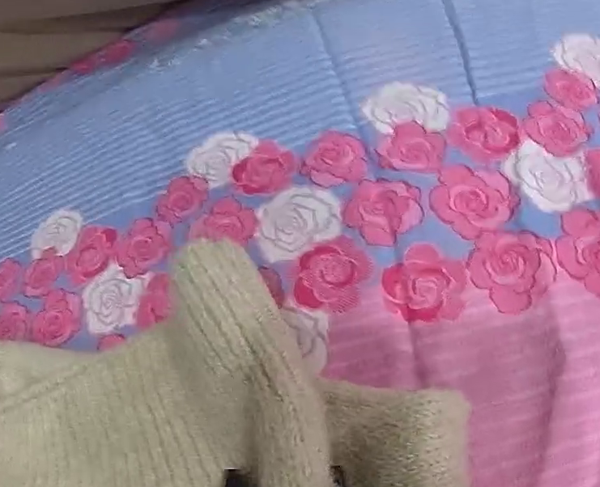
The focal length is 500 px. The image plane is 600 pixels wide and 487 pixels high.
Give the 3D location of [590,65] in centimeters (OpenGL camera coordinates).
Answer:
(14.6, 9.9, -21.4)

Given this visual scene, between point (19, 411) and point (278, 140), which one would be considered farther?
point (278, 140)

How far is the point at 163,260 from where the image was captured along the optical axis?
0.740ft

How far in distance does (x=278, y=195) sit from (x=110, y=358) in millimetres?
101

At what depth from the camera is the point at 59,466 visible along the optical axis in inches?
6.25

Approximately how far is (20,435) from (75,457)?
35mm

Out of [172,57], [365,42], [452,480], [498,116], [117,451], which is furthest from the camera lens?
[172,57]

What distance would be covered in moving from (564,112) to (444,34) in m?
0.084

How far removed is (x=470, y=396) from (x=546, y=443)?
30 mm

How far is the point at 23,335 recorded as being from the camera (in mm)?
233

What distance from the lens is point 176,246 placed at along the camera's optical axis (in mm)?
228

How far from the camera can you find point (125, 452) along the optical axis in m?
0.153

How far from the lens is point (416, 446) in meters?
0.121

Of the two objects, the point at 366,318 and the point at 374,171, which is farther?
the point at 374,171

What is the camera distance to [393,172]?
0.211 m

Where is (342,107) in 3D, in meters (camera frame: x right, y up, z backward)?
(0.021, 0.068, -0.243)

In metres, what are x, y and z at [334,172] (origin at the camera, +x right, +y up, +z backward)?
(0.015, 0.032, -0.221)

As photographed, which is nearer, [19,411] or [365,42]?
[19,411]

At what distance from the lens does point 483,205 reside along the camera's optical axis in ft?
0.619

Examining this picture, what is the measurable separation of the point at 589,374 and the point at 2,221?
0.343 meters

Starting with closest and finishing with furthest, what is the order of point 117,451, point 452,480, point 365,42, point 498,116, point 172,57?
point 452,480 < point 117,451 < point 498,116 < point 365,42 < point 172,57

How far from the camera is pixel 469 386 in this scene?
0.496 ft

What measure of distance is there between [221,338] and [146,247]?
111mm
